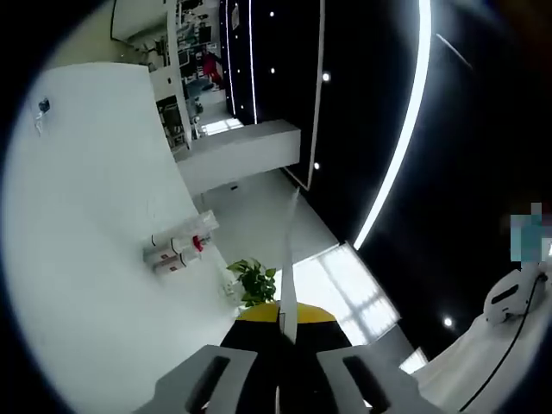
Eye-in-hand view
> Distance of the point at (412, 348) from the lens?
approx. 185 cm
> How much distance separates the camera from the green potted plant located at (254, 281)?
approx. 112 cm
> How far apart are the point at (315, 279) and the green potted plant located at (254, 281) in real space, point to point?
approx. 176 cm
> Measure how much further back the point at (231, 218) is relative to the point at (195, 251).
approx. 286 cm
